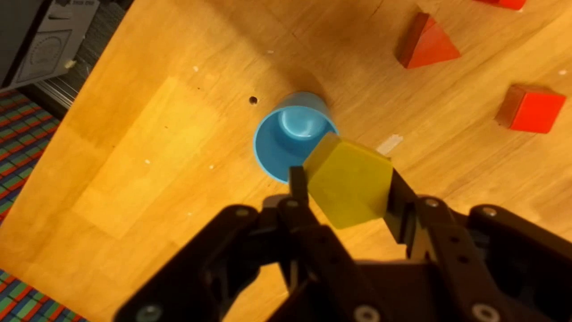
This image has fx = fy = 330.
- spatial distance the yellow block @ (351, 188) to the cup @ (283, 142): 21.0cm.
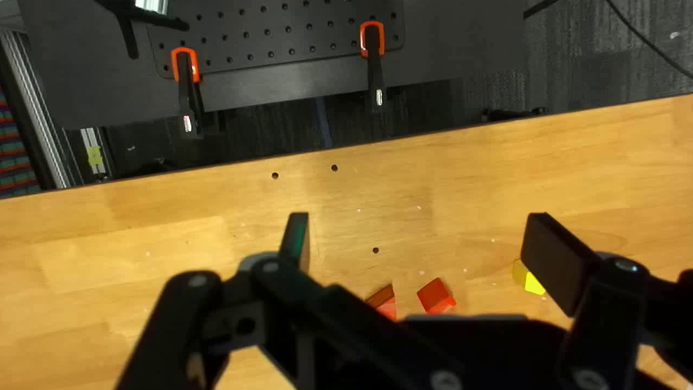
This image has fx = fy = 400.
- spatial distance the spot at pixel (442, 110) to the spot at pixel (461, 19): 95.1cm.
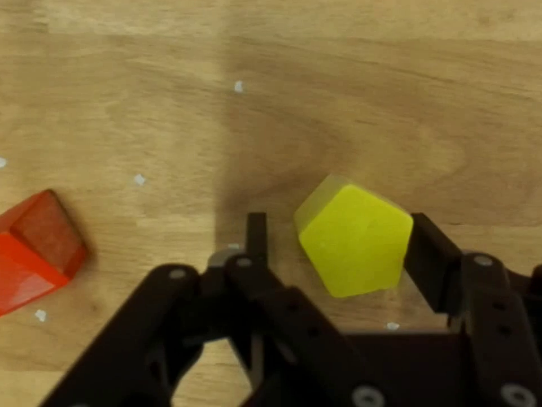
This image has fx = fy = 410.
- spatial distance the spot at pixel (187, 266) to the yellow block @ (356, 243): 6.3cm.
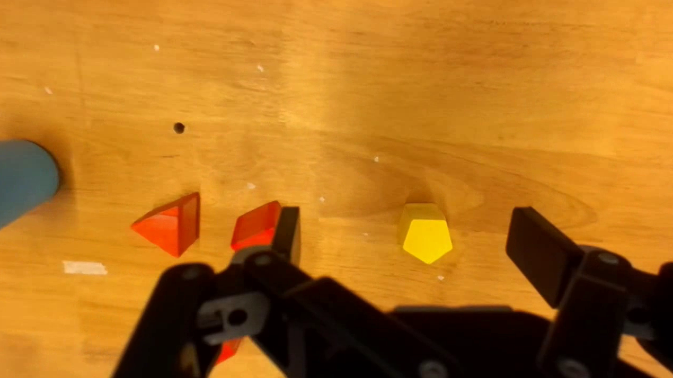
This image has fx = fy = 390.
- spatial distance the yellow five-sided block @ (426, 234) to the spot at pixel (401, 114): 10.2cm.
